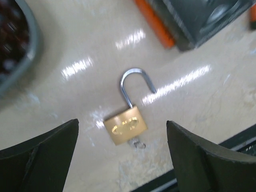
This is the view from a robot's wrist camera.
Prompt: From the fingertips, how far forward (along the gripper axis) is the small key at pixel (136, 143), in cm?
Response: 5.3 centimetres.

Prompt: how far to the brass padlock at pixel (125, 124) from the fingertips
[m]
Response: 0.128 metres.

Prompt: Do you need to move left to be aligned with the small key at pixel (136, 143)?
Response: No.

